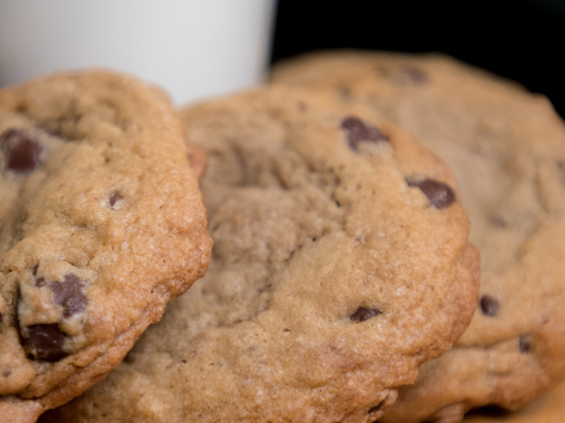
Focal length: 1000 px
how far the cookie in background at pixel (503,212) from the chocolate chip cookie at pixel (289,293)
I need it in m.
0.064m
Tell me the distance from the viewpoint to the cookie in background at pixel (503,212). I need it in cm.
21.4cm
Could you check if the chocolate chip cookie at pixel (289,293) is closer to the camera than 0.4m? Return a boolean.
True
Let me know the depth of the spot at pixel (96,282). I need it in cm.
16.3cm
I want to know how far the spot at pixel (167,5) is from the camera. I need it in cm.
23.1cm
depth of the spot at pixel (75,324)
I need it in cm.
15.9cm
